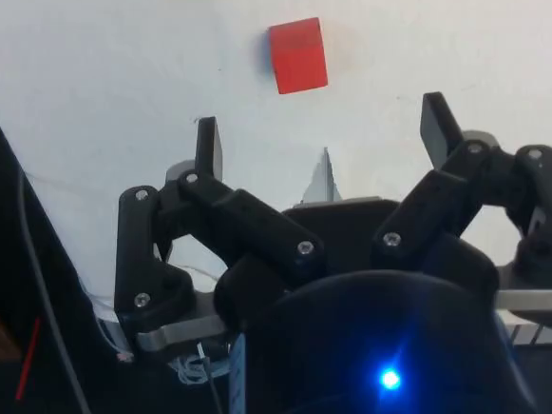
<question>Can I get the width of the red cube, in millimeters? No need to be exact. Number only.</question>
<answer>47</answer>
